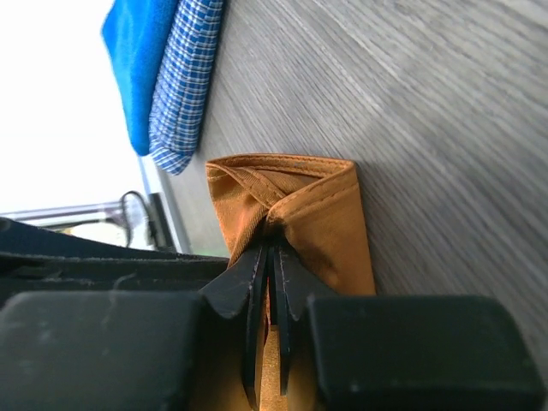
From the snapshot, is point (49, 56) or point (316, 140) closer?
point (316, 140)

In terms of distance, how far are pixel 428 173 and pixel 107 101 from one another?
54.8cm

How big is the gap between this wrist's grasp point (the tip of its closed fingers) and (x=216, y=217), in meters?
0.099

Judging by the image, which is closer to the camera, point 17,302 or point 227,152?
point 17,302

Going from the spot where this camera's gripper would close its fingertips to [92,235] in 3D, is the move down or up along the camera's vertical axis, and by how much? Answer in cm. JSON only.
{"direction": "down", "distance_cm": 3.6}

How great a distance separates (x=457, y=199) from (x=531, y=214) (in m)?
0.016

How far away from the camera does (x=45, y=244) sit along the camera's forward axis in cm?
9.7

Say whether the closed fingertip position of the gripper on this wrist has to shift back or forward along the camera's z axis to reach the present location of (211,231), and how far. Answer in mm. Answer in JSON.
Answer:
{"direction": "forward", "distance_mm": 104}

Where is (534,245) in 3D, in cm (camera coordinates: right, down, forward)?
(5.5, 0.8, 7.0)

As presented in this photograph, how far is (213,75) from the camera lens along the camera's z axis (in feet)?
0.696

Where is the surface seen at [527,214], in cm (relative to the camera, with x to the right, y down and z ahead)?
(5.3, 0.2, 7.0)

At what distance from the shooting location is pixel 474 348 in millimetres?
31

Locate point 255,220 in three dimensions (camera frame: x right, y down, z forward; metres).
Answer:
(-0.007, 0.006, 0.126)

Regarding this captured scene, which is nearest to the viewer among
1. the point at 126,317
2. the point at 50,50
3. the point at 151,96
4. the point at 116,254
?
the point at 126,317

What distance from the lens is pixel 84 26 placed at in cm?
42.6

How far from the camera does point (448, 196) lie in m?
0.085

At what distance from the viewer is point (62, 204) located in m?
0.623

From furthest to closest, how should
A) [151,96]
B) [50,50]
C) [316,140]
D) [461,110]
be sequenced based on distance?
[50,50] → [151,96] → [316,140] → [461,110]

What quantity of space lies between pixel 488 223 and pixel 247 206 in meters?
0.083

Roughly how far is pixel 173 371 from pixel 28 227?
3.53 inches

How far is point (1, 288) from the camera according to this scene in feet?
0.265

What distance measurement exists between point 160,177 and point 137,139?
0.407ft

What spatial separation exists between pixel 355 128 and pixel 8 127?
564 mm

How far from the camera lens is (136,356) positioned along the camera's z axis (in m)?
0.031

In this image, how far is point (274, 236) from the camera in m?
0.123

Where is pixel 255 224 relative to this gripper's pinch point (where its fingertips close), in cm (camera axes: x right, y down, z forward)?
(-0.4, -1.1, -2.4)

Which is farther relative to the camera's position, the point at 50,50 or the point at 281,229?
the point at 50,50
